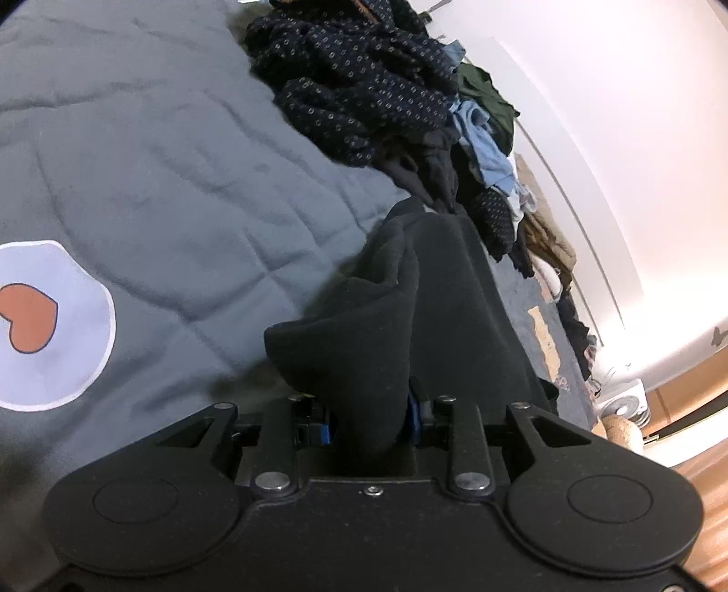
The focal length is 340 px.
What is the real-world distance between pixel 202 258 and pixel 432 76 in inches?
12.64

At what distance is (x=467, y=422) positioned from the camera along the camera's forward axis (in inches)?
3.38

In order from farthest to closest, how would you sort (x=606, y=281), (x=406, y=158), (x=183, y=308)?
1. (x=606, y=281)
2. (x=406, y=158)
3. (x=183, y=308)

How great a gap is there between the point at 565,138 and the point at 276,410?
1.780 metres

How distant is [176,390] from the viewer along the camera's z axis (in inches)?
4.35

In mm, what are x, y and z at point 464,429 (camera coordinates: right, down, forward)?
(24, 33, 82)

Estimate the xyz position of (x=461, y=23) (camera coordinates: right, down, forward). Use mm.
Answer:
(461, -1437, 1290)

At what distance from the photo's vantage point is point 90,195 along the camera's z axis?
106 mm

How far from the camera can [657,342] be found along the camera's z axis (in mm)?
1551

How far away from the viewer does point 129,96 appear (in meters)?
0.140

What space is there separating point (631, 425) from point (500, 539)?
2.067 m

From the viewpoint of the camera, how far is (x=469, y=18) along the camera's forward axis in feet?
4.145

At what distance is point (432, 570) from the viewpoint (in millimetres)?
38

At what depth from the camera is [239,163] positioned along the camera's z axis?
0.195m

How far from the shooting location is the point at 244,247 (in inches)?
6.75

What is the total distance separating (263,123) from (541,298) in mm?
1076

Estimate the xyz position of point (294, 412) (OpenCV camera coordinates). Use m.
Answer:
(-0.023, 0.033, 0.095)

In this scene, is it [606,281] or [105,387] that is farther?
[606,281]

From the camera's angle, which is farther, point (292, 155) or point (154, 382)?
point (292, 155)

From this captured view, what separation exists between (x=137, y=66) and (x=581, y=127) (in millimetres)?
1801

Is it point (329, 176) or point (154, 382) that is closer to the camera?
point (154, 382)

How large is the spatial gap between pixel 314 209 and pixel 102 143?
0.501 ft

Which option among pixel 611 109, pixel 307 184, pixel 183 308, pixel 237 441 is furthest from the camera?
pixel 611 109
